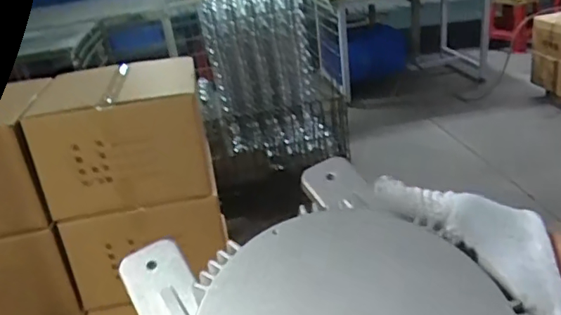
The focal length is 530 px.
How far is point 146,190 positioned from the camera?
1331mm

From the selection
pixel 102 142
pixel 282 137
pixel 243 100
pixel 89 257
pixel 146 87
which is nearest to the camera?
pixel 102 142

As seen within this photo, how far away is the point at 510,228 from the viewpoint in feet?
1.074

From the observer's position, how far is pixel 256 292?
301mm

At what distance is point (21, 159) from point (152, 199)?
1.042ft

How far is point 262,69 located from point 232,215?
755 mm

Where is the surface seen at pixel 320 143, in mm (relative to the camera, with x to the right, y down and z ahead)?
(198, -67, 2608)

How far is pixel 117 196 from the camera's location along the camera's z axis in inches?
52.29

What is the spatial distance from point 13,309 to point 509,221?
4.666 ft

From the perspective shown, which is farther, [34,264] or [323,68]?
[323,68]

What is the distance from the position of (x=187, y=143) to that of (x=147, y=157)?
10.2cm

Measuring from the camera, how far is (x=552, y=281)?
309 mm

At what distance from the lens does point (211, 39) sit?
2632mm

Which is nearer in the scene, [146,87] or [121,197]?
[121,197]

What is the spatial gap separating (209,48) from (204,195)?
1.474m

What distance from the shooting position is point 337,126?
2.569 meters

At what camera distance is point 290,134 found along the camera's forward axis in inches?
106.73

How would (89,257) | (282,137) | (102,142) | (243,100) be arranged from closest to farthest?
(102,142)
(89,257)
(282,137)
(243,100)

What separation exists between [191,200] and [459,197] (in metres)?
1.085

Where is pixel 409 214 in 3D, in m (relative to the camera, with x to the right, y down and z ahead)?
(0.083, 0.037, 0.344)

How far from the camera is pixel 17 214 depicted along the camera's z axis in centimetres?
130.8

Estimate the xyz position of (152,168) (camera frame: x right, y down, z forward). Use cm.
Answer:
(-31.6, 2.7, 131.7)
